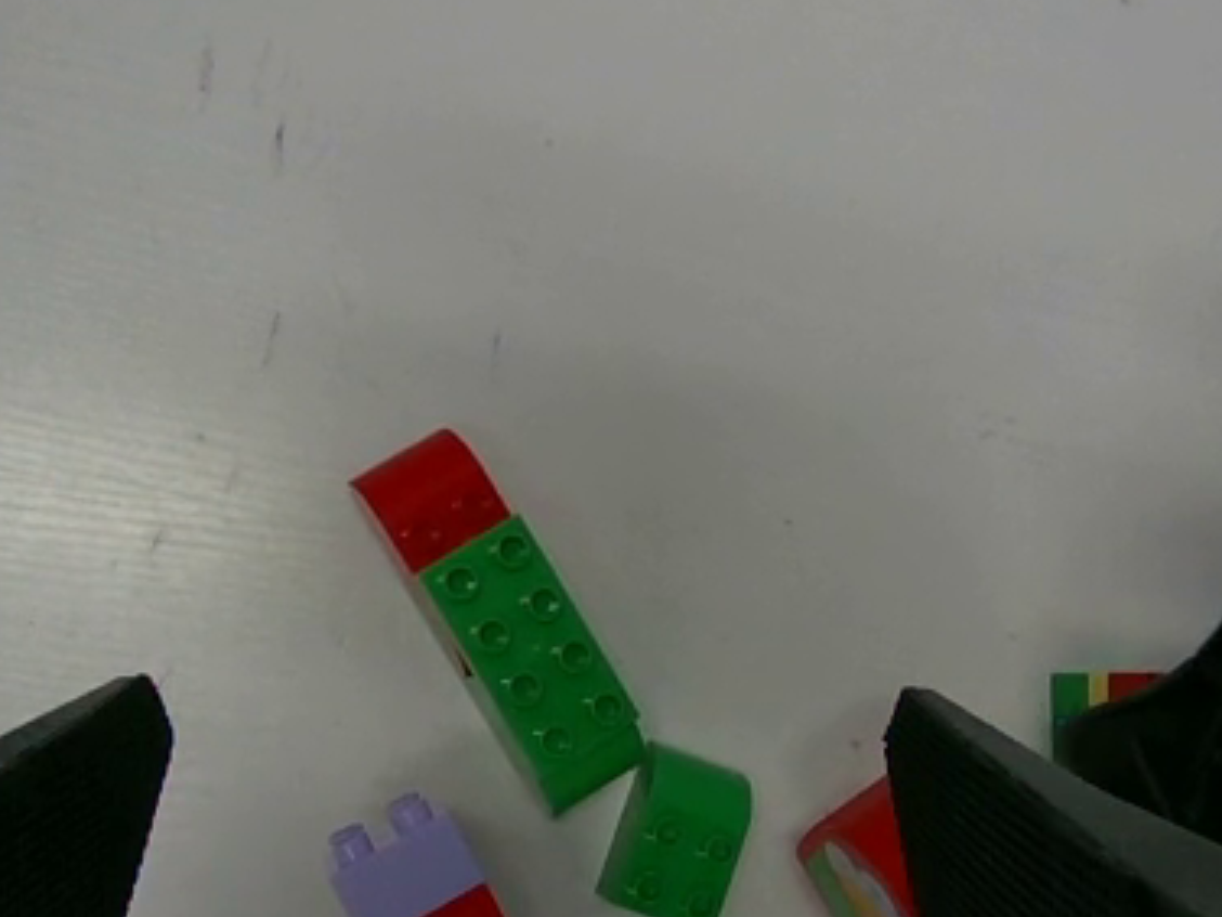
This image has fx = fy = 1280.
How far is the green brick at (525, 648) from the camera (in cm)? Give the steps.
Physical size ≈ 7.4 cm
Opposite edges: (465, 544), (603, 780)
Size in pixels = sqrt((603 - 465)^2 + (780 - 544)^2) = 273 px
Distance from the camera = focal length * physical size / size in pixels = 1280 * 7.4 / 273 = 34.7 cm
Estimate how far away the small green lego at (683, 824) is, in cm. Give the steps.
Physical size ≈ 4.4 cm
Opposite edges: (653, 914), (704, 763)
Size in pixels = sqrt((704 - 653)^2 + (914 - 763)^2) = 159 px
Distance from the camera = focal length * physical size / size in pixels = 1280 * 4.4 / 159 = 35.4 cm
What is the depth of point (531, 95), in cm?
38.5
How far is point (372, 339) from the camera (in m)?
0.367
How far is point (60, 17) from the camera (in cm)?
35.5
